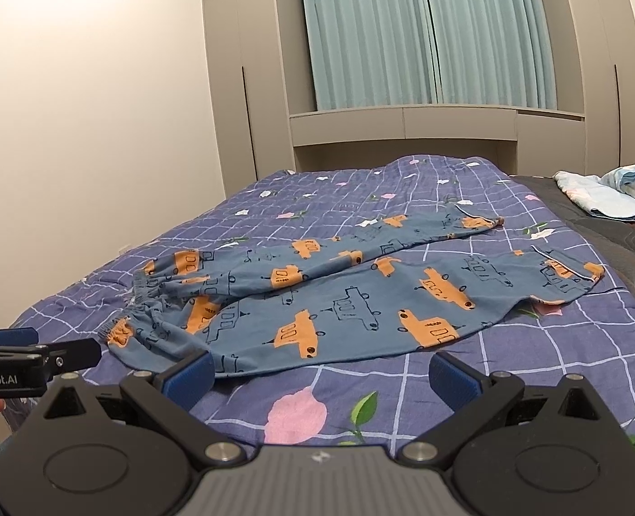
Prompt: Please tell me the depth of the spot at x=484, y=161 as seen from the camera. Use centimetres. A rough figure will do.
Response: Somewhere near 116 centimetres.

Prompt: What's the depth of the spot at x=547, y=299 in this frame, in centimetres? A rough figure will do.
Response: Roughly 32 centimetres.

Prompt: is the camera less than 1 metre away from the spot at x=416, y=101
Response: No

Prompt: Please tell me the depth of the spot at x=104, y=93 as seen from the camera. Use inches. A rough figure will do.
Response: Depth: 48 inches.

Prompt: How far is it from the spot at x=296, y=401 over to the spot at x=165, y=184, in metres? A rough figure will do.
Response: Around 1.78 metres, point to point.

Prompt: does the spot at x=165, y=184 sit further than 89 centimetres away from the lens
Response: Yes

